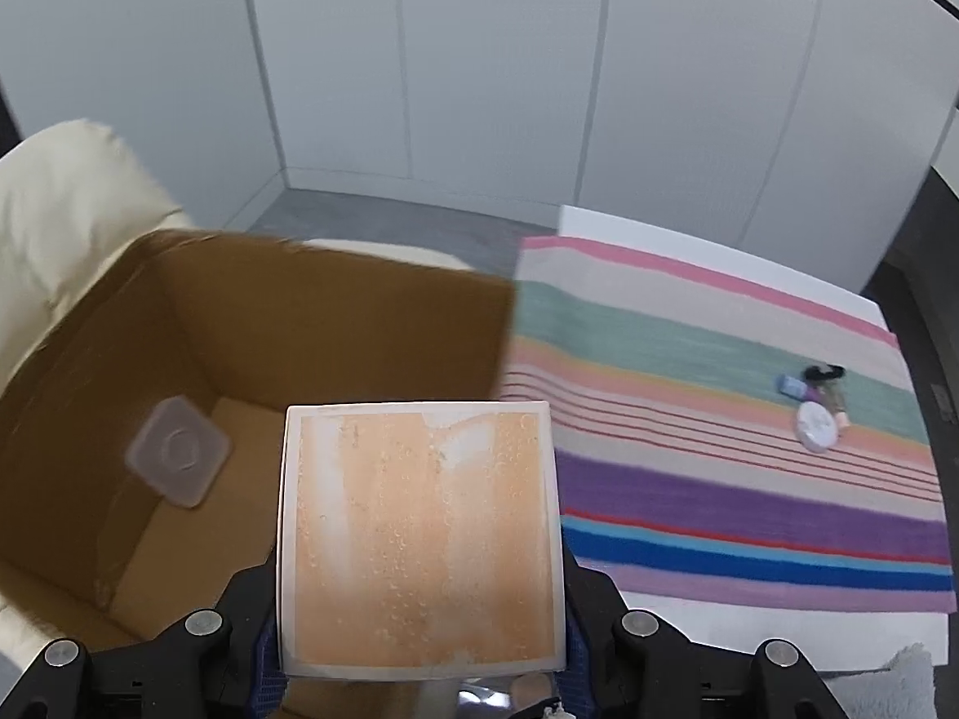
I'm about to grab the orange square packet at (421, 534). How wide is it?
Maybe 5.1cm.
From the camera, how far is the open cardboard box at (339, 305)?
Somewhere near 35.2cm.
